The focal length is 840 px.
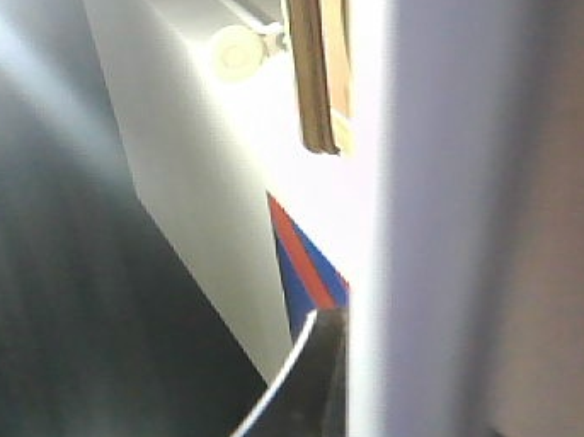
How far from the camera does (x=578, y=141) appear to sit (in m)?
0.219

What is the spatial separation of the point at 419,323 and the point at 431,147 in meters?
0.068

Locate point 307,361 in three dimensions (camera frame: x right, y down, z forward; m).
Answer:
(0.002, 0.017, 0.100)

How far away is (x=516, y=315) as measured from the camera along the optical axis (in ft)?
0.752

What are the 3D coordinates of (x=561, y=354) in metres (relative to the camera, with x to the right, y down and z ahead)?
(0.074, 0.037, 0.229)

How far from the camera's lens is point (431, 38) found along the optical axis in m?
0.053

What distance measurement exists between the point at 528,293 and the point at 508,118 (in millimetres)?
87

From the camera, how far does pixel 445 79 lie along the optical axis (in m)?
0.059

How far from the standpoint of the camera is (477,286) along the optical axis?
0.122 m

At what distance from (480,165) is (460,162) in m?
0.018

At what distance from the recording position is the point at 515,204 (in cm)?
18.0

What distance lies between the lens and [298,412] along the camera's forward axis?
89 mm

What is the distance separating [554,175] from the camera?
0.217 metres

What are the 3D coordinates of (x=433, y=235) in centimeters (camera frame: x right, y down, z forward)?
(1.1, 0.1, 6.4)

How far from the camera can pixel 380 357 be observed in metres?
0.102
